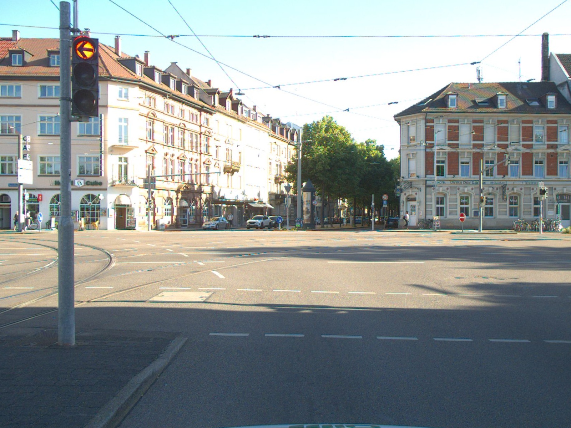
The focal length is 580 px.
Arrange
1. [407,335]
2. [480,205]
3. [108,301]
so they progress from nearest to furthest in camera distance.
[407,335]
[108,301]
[480,205]

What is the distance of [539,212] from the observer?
57.6m

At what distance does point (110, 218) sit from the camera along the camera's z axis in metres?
57.7

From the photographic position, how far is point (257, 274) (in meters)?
13.2

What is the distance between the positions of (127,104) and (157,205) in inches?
427

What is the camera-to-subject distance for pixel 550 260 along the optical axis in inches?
693

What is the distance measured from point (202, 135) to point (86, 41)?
68.6 metres

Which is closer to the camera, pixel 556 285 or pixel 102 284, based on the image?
pixel 102 284

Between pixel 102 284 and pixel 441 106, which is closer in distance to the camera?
pixel 102 284

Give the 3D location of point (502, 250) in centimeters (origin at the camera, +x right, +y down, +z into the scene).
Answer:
(825, 133, 2169)

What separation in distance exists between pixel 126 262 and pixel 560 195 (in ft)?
172

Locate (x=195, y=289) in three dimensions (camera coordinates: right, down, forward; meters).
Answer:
(-1.65, 1.31, 10.57)

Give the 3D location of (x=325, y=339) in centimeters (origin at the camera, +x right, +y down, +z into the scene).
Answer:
(47, 141, 679)

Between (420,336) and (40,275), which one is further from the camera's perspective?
(40,275)

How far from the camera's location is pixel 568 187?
188ft

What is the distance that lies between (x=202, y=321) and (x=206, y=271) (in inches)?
234

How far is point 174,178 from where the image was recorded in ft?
221

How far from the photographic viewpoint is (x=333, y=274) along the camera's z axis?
13.5 m

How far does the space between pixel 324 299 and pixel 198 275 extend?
4055mm

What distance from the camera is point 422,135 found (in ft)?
188

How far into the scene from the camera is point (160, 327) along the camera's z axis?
7.32m

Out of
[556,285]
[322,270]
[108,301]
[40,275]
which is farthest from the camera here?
[322,270]

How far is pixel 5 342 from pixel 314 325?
3.62m
